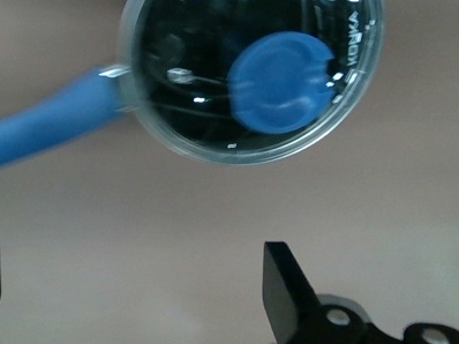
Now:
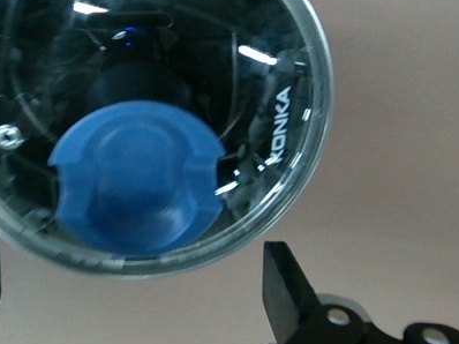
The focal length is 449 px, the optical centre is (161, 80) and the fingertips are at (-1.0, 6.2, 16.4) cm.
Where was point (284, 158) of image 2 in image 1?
[355, 59]
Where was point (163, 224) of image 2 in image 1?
[300, 106]
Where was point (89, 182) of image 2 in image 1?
[252, 92]
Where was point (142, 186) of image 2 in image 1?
[284, 87]
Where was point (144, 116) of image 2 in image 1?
[281, 42]
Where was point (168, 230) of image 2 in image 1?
[304, 109]
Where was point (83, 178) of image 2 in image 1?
[248, 89]
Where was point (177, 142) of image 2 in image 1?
[301, 55]
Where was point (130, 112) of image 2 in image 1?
[272, 41]
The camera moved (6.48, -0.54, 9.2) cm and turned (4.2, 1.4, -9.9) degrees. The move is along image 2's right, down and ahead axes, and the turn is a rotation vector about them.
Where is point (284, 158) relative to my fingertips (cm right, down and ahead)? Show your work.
Match in image 1: (355, 59)
Lens distortion: small
Corrected for the turn = (355, 59) rotated by (-4.2, -1.4, 9.9) degrees = (340, 124)
Parallax in x = 340 - 284 = 56 px
Pixels from centre = 340 - 161 = 179 px
Depth = (focal length * move right - pixels from centre * move ahead) / parallax = (449 * 6.48 - 179 * 9.2) / 56 = (2909.52 - 1646.8) / 56 = 1262.72 / 56 = 22.5 cm
Right of the camera = (x - centre x) * depth / focal length = (284 - 161) * 22.5 / 449 = 6.2 cm
Down from the camera = (y - centre y) * depth / focal length = (158 - 80) * 22.5 / 449 = 3.9 cm
From the fingertips = (right, down, depth) - fingertips = (6.2, 3.9, 22.5) - (-1.0, 6.2, 16.4) = (7.2, -2.3, 6.1) cm
Would closing now pinch that exact spot? no
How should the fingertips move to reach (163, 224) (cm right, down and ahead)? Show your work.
Match in image 1: (300, 106)
Lens distortion: small
Corrected for the turn = (300, 106) rotated by (-4.2, -1.4, 9.9) degrees = (280, 161)
Parallax in x = 280 - 163 = 117 px
Pixels from centre = 280 - 161 = 119 px
Depth = (focal length * move right - pixels from centre * move ahead) / parallax = (449 * 6.48 - 119 * 9.2) / 117 = (2909.52 - 1094.8) / 117 = 1814.72 / 117 = 15.5 cm
Right of the camera = (x - centre x) * depth / focal length = (163 - 161) * 15.5 / 449 = 0.1 cm
Down from the camera = (y - centre y) * depth / focal length = (224 - 80) * 15.5 / 449 = 5.0 cm
From the fingertips = (right, down, depth) - fingertips = (0.1, 5.0, 15.5) - (-1.0, 6.2, 16.4) = (1.1, -1.2, -0.9) cm
Would closing now pinch that exact spot? maybe
